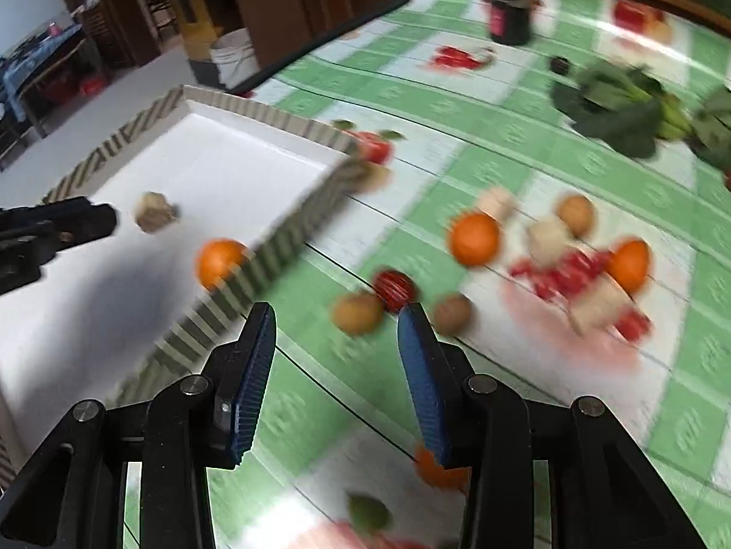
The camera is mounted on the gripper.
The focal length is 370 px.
**If the picture were rotated 270 degrees clockwise, would the orange @ [222, 255] appear above or below the brown fruit @ [359, 312]?**
below

**Suppose something hits the brown fruit @ [359, 312] on the side opposite the orange @ [222, 255]. Does the brown fruit @ [359, 312] move right or left in the image?**
left

